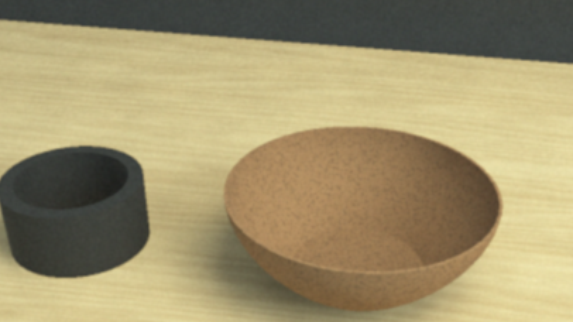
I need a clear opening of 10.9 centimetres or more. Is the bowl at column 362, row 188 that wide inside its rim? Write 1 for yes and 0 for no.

1

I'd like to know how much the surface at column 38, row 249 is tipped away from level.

90°.

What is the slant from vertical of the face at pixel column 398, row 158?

25°.

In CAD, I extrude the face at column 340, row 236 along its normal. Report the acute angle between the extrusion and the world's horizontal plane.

89°.

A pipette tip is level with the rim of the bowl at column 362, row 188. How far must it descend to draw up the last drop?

6.2 centimetres.

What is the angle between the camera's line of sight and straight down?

61°.

